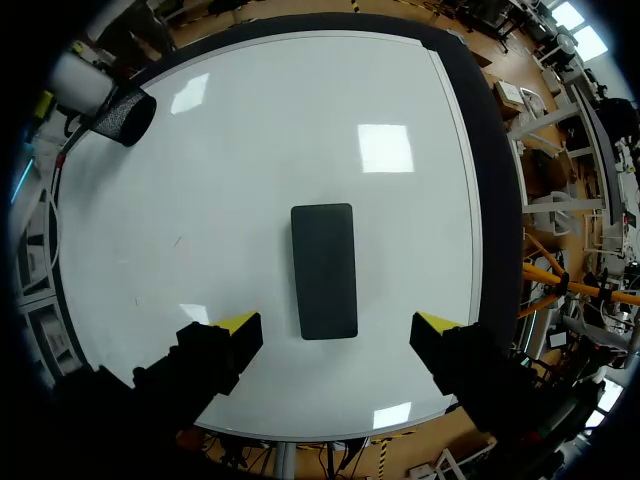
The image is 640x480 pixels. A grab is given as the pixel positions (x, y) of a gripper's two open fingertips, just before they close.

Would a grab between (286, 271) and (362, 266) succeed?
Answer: Yes

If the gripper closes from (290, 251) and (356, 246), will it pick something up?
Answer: Yes

